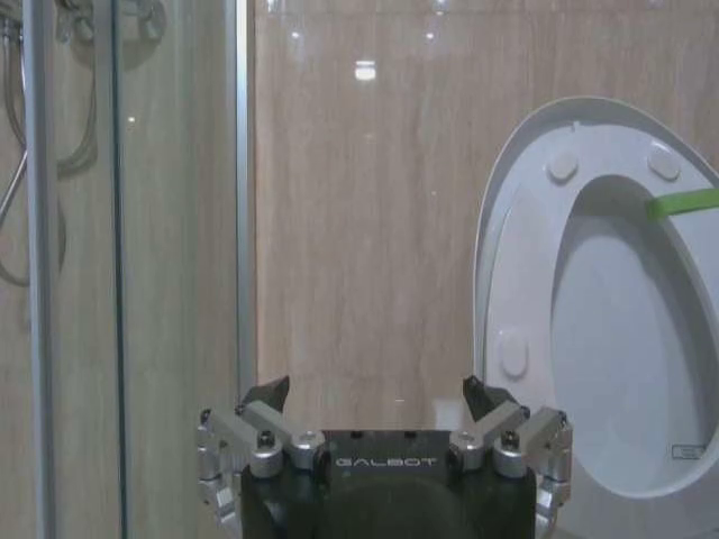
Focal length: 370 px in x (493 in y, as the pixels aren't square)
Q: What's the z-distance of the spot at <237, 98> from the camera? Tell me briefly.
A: I'd say 72 cm.
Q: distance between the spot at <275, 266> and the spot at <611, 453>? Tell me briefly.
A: Straight line: 61 cm.
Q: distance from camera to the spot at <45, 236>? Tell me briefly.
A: 32 cm.
